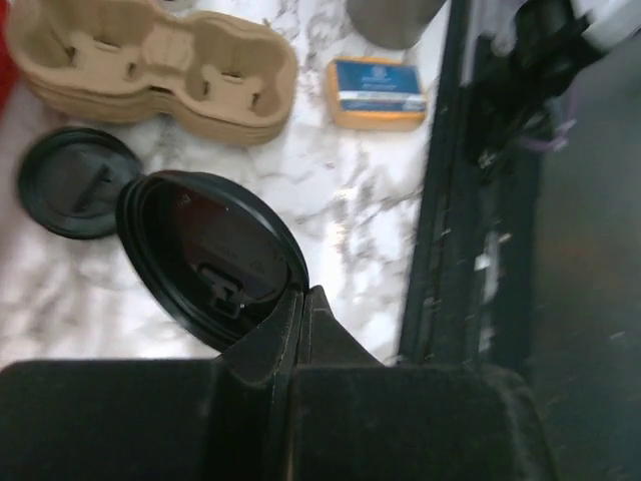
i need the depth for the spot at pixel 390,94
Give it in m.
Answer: approx. 0.42 m
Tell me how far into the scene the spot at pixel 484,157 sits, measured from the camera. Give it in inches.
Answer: approx. 19 in
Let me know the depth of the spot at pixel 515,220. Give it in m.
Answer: approx. 0.47 m
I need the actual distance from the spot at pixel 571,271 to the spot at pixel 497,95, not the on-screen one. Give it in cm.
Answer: approx. 23 cm
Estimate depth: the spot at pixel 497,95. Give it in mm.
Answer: approx. 461 mm
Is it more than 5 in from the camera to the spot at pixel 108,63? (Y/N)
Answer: Y
